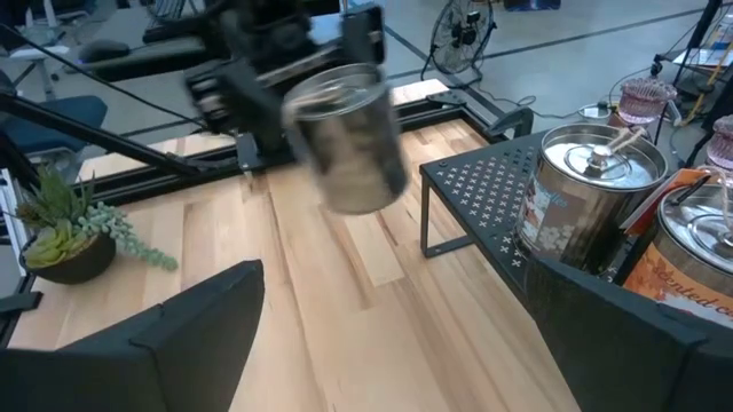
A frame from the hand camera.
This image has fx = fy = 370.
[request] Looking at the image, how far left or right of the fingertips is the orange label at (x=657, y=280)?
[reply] Right: 0.152 m.
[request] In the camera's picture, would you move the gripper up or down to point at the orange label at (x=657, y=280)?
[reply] Down.
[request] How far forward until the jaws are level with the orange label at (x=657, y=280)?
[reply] 0.080 m.
